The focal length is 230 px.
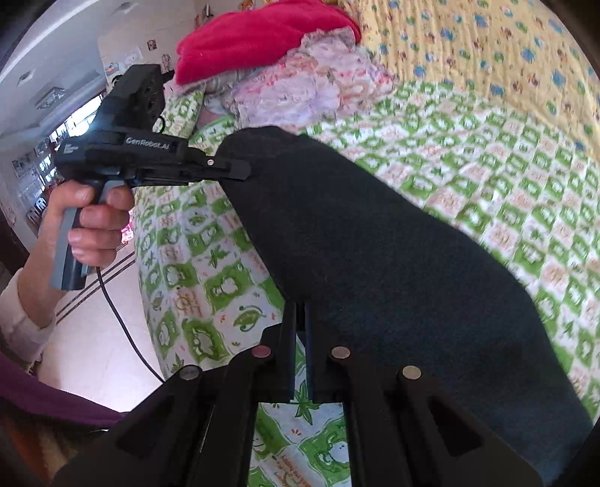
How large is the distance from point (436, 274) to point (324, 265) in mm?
83

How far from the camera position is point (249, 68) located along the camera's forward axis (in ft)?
1.418

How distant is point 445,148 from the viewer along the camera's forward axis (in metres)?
0.276

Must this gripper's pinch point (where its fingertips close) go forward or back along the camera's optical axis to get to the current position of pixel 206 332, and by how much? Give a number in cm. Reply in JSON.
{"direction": "forward", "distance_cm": 3.4}

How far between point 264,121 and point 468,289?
439 mm

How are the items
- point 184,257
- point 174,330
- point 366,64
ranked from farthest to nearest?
point 366,64, point 184,257, point 174,330

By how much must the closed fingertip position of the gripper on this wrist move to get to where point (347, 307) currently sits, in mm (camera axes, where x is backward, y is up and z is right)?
(-12, -3, 30)

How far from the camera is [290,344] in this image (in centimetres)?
8.7

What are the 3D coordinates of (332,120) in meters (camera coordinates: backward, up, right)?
(-0.404, 0.249, 0.068)

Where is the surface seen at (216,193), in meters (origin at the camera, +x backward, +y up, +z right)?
(-0.287, 0.069, -0.107)

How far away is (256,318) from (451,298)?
14.2cm

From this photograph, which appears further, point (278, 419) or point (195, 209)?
point (195, 209)

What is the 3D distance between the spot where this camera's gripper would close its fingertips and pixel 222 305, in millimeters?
82

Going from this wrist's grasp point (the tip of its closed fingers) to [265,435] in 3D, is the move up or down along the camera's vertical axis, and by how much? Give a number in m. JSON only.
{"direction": "down", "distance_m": 0.083}

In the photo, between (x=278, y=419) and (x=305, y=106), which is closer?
(x=278, y=419)

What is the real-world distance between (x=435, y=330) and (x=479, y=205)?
17.3 centimetres

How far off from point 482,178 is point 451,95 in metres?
0.293

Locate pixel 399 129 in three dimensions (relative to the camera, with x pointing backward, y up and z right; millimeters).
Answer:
(-335, 202, 176)

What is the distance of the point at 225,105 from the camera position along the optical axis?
47.6 centimetres

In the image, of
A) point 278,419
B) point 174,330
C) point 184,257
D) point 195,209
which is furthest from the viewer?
point 195,209

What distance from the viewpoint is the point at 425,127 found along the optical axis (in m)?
0.320

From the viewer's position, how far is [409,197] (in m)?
0.231

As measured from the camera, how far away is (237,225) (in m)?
0.239

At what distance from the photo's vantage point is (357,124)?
0.373 metres

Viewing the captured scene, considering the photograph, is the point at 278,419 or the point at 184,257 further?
the point at 184,257

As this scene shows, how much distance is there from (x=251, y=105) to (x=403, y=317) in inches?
19.02

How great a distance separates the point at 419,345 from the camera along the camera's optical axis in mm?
117
